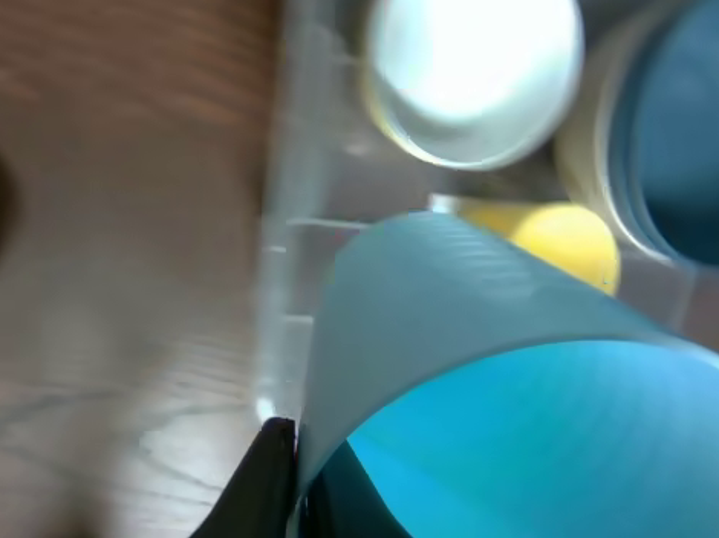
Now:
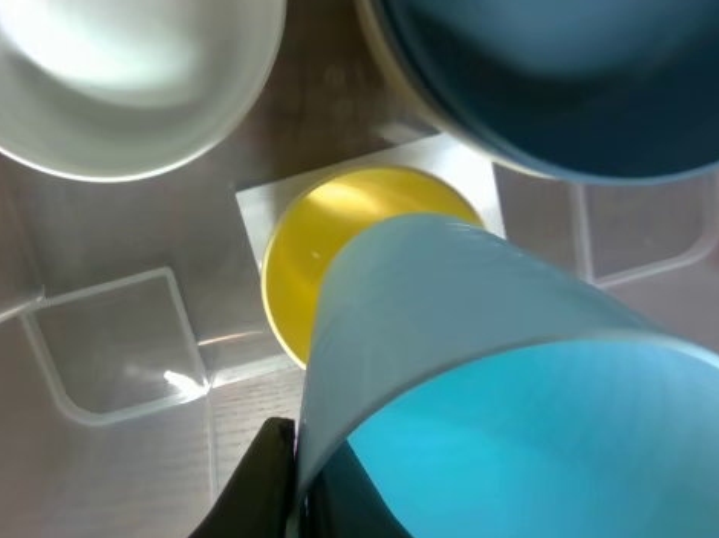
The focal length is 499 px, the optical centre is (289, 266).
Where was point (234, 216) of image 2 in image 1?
[419, 207]
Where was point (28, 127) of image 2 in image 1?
[373, 106]
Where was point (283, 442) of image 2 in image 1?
on the gripper
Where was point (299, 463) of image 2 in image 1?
on the gripper
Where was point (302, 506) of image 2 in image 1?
on the gripper
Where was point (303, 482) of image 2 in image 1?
on the gripper
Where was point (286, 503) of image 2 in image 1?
on the gripper
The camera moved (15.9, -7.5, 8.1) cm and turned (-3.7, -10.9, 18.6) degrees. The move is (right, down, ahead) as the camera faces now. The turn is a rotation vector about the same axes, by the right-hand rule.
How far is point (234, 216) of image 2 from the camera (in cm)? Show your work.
In image 1: (419, 207)
Lens distortion: small
Without the rotation = (419, 207) rotated by (3.7, 10.9, -18.6) degrees = (494, 112)
Shift in x = 494 − 234 = 260 px
Pixels from centre = 494 − 289 = 205 px
Depth = (focal length × move right − pixels from centre × move ahead) ÷ shift = (499 × 15.9 − 205 × 8.1) ÷ 260 = (7934.1 − 1660.5) ÷ 260 = 6273.6 ÷ 260 = 24.1 cm
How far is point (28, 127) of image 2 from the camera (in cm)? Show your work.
In image 1: (373, 106)
Lens distortion: small
Without the rotation = (373, 106) rotated by (3.7, 10.9, -18.6) degrees = (411, 27)
Shift in x = 411 − 28 = 383 px
Pixels from centre = 411 − 289 = 122 px
Depth = (focal length × move right − pixels from centre × move ahead) ÷ shift = (499 × 15.9 − 122 × 8.1) ÷ 383 = (7934.1 − 988.2) ÷ 383 = 6945.9 ÷ 383 = 18.1 cm
